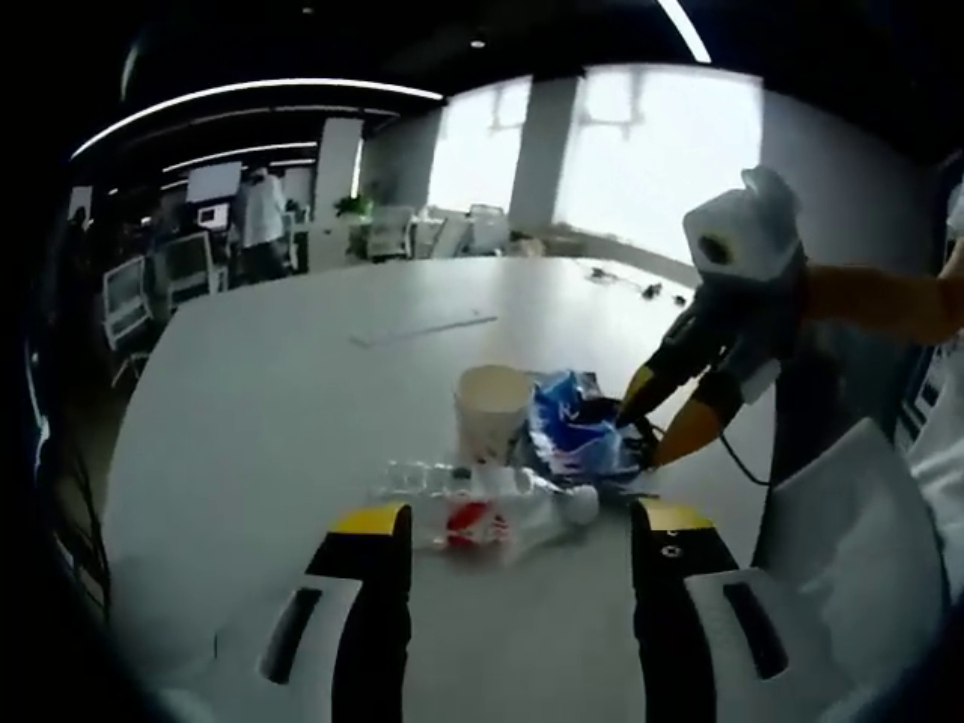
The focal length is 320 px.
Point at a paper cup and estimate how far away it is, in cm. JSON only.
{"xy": [493, 392], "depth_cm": 29.8}
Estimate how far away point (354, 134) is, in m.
3.764
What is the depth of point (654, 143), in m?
1.877
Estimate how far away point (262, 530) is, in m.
0.173
